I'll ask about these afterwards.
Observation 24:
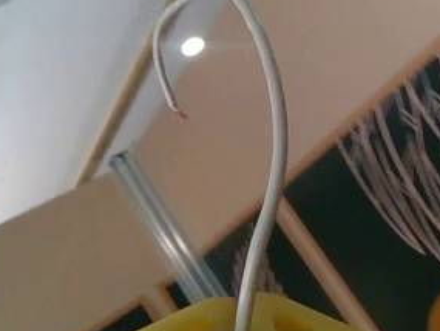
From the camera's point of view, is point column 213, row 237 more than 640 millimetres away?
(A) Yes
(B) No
A
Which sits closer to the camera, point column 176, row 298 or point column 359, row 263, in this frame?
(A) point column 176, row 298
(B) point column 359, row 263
B
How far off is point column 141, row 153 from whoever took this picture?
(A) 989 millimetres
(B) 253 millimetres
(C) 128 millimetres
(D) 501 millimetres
A
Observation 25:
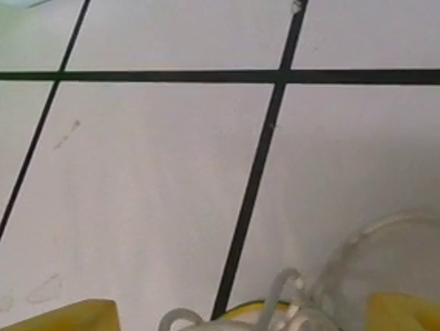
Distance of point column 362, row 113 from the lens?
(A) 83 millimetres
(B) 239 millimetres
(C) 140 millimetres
C
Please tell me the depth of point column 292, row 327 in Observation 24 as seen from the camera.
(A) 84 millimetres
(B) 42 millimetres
A
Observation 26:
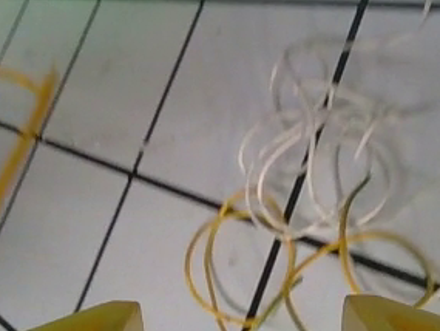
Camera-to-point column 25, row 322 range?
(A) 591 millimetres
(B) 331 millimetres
B
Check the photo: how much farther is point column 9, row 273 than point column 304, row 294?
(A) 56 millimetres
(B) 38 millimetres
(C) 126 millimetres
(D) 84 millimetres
C
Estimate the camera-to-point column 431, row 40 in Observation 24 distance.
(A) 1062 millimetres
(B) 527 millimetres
B
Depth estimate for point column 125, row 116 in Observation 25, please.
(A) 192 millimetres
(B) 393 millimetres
A
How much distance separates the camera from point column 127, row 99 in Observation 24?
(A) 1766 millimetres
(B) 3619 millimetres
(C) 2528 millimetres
B
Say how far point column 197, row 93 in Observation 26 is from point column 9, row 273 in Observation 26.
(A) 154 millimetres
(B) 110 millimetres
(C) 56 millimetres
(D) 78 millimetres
A
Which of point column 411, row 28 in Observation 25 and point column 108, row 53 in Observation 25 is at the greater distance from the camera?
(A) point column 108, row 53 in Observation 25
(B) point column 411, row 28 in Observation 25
A
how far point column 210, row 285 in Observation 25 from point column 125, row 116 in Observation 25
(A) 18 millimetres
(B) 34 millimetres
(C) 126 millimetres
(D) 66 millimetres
D
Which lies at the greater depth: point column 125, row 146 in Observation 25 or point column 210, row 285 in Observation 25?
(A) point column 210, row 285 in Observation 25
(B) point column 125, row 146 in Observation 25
B
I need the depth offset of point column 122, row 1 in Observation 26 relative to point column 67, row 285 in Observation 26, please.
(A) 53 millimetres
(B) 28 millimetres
A
